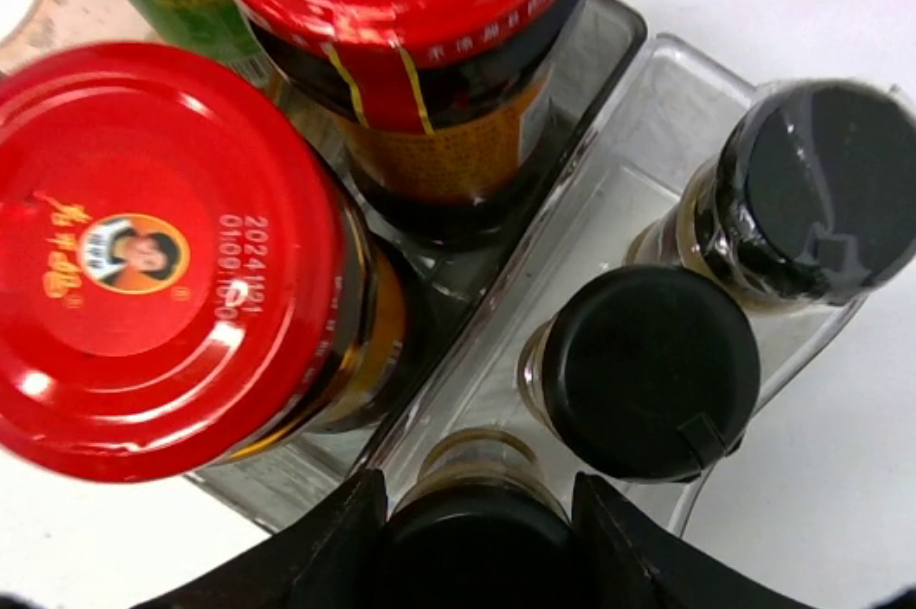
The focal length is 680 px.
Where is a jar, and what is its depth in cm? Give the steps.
Location: (161, 291)
Edge pixels: (95, 45), (214, 461)
Apparent span = √((214 − 95)² + (461 − 45)²) = 433 px
True span ≈ 6.2 cm
Distance = focal length × true span ÷ apparent span = 680 × 6.2 ÷ 433 = 9.7 cm
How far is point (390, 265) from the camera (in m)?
0.178
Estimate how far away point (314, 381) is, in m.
0.104
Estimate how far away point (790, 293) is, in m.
0.126
